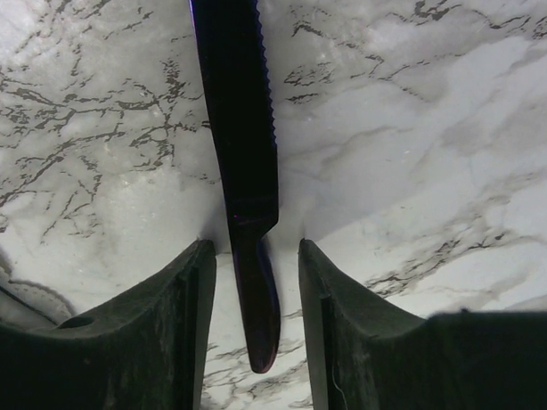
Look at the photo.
How far is the knife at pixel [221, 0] in front of your fingers, counting only the direction they point? [inches]
Answer: 0.8
what sideways move puts the gripper in line with the knife? [inches] Use signs: + is right.
Answer: -0.3
